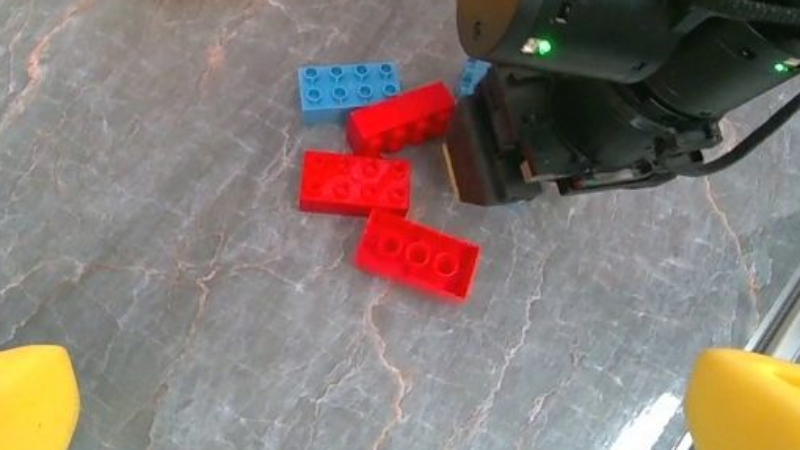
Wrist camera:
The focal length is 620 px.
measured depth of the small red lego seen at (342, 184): 358 mm.
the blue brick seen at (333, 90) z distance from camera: 384 mm.
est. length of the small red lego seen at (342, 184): 63 mm.
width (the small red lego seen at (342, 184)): 34 mm.
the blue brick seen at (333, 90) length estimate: 63 mm.
